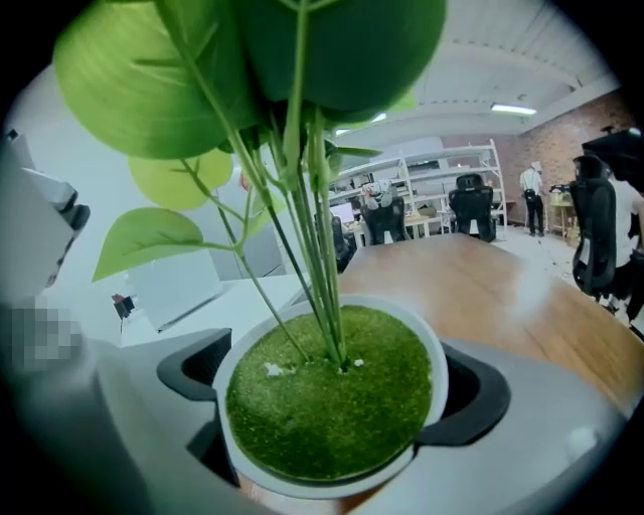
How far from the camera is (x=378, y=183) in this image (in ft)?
4.738

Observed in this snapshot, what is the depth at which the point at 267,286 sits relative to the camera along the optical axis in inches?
19.67

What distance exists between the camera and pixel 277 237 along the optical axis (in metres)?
1.272

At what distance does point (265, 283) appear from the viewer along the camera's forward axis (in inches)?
21.07

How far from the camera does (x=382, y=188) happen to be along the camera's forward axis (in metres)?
1.430
